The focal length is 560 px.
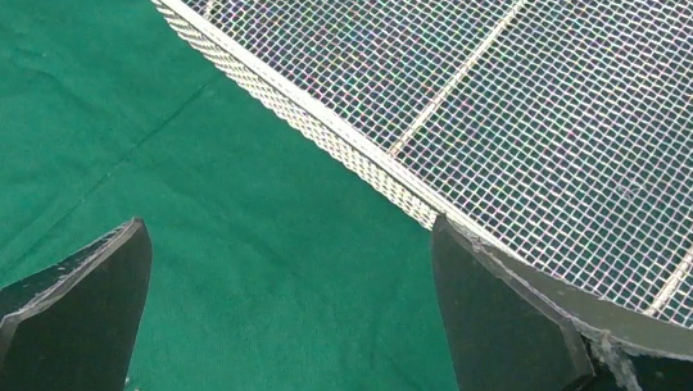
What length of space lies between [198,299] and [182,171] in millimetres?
74

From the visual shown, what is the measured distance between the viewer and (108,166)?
0.32 metres

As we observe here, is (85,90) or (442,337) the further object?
(85,90)

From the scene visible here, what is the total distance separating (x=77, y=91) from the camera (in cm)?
32.9

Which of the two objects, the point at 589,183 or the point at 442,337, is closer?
the point at 442,337

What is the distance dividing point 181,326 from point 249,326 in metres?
0.04

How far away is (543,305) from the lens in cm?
9.1

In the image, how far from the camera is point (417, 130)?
32.1 centimetres

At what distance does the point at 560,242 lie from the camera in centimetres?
30.2

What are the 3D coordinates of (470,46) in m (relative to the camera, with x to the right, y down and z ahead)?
(0.074, -0.090, 0.339)

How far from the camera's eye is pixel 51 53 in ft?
1.11

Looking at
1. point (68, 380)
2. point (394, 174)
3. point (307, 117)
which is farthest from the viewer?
point (307, 117)

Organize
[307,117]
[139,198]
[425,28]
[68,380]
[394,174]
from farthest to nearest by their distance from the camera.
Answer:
1. [425,28]
2. [139,198]
3. [307,117]
4. [394,174]
5. [68,380]

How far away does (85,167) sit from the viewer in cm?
31.5

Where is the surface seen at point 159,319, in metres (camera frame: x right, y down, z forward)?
(-0.100, 0.066, 0.290)

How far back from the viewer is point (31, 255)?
0.30 m

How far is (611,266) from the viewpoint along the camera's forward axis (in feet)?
0.98

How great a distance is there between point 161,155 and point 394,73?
0.15 meters

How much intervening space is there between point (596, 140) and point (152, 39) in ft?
0.89

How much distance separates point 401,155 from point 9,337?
0.859 feet

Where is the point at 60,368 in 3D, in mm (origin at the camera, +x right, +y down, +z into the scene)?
(-47, 29, 89)

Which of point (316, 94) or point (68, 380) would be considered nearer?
point (68, 380)

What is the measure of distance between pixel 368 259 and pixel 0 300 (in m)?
0.22
